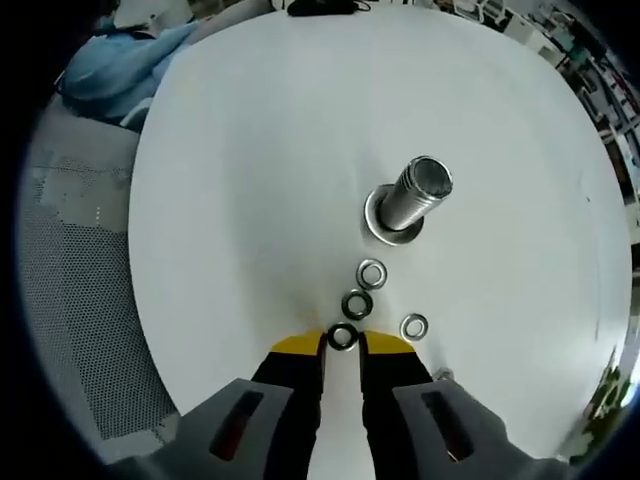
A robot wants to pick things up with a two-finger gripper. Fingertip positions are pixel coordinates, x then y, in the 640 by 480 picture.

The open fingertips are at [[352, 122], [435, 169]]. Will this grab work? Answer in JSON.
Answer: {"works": false, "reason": "misses"}

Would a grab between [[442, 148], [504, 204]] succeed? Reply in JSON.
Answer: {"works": false, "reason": "misses"}

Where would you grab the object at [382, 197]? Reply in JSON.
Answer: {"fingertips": [[372, 177], [432, 236]]}

